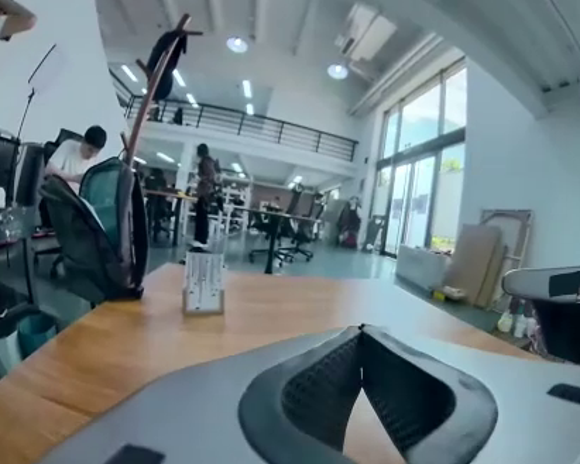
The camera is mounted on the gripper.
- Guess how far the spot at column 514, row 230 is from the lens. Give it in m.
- Approx. 1.54 metres.
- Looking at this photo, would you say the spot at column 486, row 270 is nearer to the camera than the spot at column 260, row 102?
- Yes.
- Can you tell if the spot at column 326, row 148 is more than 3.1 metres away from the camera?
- Yes.
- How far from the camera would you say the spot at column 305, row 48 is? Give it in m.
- Approx. 4.32 metres.
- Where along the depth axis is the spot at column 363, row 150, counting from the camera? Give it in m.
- Approx. 5.33 metres.
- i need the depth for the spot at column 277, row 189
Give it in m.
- Approx. 5.76 metres.
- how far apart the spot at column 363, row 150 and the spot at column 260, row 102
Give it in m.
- Approx. 3.07 metres.
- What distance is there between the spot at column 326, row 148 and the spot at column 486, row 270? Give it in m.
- Approx. 4.90 metres.
